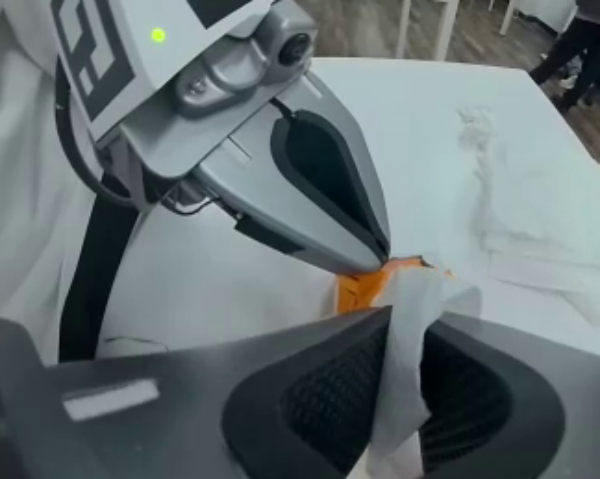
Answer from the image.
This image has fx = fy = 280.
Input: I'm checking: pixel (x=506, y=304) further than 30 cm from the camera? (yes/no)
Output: No.
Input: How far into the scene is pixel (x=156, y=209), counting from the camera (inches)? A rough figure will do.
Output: 12 in.
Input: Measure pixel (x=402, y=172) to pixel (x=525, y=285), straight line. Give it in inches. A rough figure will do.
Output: 7 in.
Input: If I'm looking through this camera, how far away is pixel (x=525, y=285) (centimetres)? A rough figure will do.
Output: 19 cm.
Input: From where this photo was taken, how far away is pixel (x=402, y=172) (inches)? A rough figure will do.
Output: 11 in.
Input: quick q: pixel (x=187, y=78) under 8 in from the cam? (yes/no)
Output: Yes.
